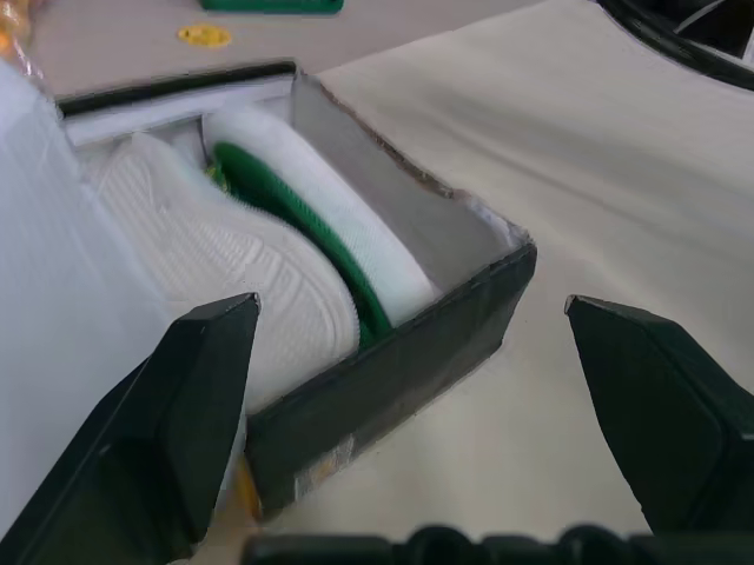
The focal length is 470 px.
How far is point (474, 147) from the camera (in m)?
0.351
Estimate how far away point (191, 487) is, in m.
0.067
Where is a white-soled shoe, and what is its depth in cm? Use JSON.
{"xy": [210, 247], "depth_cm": 17.7}
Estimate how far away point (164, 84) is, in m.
0.222
